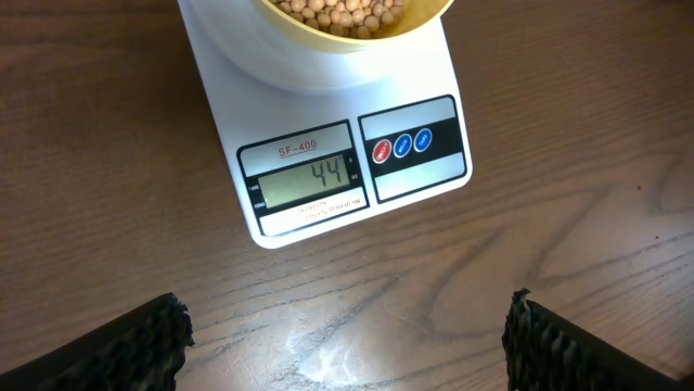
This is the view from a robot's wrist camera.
Question: Checking: how far is the spot at (x=79, y=71) from my camera right now? A rough figure will do.
Answer: 19 cm

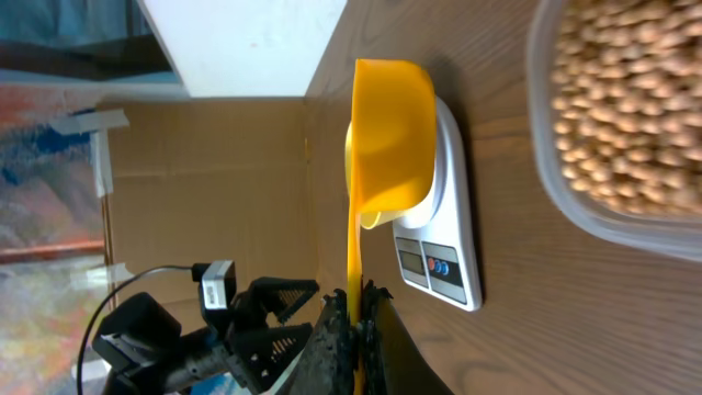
Question: Checking: how far is the spot at (x=81, y=109) from my camera right now? A rough figure will do.
Answer: 100 cm

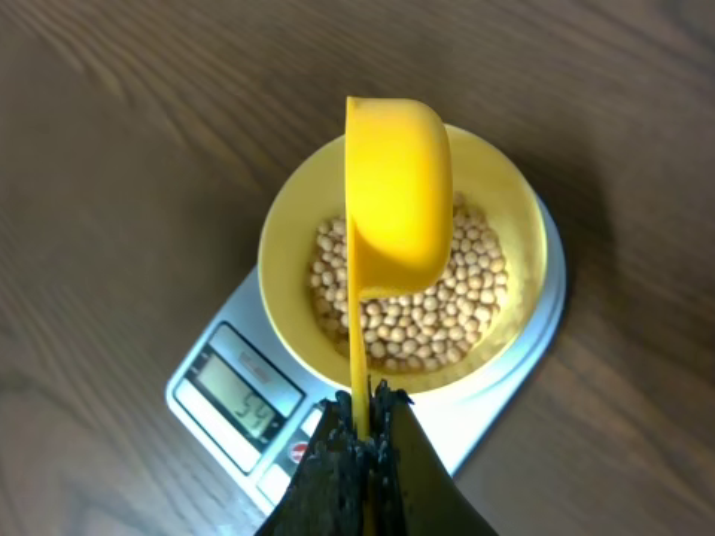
Question: Checking: how far is the spot at (x=52, y=359) from my camera right now? A rough figure will do.
Answer: 33 cm

